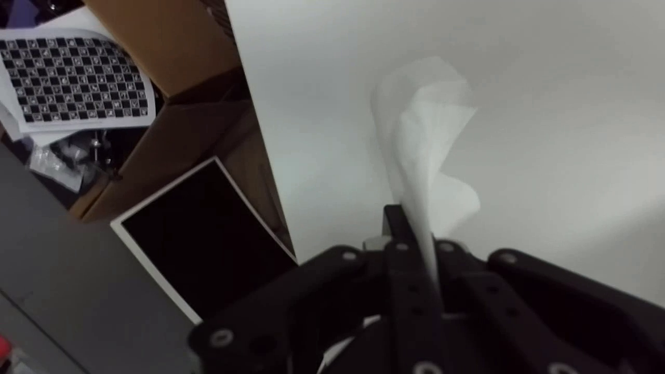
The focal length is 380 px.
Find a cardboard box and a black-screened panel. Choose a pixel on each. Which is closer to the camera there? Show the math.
Cardboard box: at (171, 47), depth ≈ 78.6 cm
Black-screened panel: at (207, 239), depth ≈ 122.8 cm
Depths: 78.6 < 122.8
Closer to the camera: cardboard box
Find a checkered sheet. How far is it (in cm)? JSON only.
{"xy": [76, 77], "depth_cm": 74.1}
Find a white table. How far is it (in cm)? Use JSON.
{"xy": [561, 130], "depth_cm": 32.6}
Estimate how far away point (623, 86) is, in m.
0.297
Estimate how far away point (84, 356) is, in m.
1.196
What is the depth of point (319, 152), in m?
0.417
